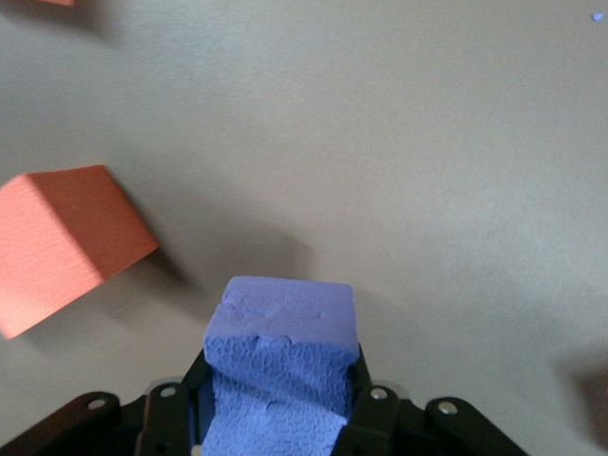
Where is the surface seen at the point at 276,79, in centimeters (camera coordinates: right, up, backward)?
(-1.5, 8.3, -20.9)

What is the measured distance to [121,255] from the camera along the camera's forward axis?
0.195 meters

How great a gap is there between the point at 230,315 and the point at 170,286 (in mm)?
111

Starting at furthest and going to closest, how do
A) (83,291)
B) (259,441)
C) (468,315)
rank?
(468,315), (83,291), (259,441)

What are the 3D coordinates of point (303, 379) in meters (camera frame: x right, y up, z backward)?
(0.000, -0.053, -0.131)

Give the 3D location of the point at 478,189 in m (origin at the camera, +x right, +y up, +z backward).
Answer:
(0.101, 0.022, -0.214)

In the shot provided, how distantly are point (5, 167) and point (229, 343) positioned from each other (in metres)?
0.201

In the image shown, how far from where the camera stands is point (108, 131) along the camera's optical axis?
221 mm

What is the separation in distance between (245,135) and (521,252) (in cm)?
17.6

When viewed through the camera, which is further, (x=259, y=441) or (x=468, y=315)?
(x=468, y=315)

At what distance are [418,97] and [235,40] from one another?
0.105 metres

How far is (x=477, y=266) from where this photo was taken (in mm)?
223

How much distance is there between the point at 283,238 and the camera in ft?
0.745

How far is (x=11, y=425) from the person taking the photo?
26.8 centimetres

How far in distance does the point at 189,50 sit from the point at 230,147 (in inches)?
2.24

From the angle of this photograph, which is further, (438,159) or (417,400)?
(417,400)

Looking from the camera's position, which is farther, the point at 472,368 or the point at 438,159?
the point at 472,368

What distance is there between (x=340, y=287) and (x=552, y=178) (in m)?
0.142

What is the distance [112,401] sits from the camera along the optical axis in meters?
0.108

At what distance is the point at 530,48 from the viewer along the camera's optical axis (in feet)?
0.648

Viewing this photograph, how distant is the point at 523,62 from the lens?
0.199 m

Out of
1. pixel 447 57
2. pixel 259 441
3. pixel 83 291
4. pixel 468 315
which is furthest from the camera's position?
pixel 468 315

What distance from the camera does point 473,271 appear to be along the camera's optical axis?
22.4cm
